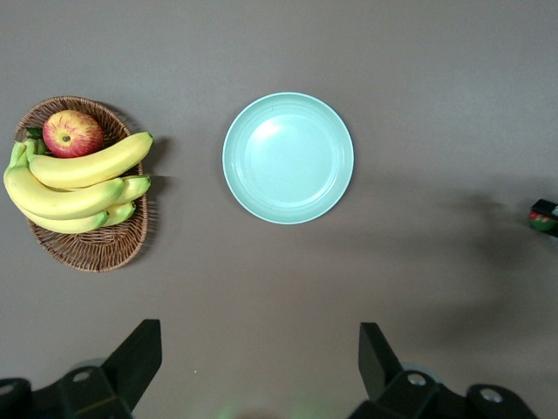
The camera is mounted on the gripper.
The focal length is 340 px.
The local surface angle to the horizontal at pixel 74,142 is 6°.
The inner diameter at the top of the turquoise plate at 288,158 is 18.7 cm.
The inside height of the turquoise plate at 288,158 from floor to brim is 2.1 cm.
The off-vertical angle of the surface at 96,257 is 57°.
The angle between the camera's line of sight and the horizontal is 77°.
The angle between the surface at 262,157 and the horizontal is 1°.
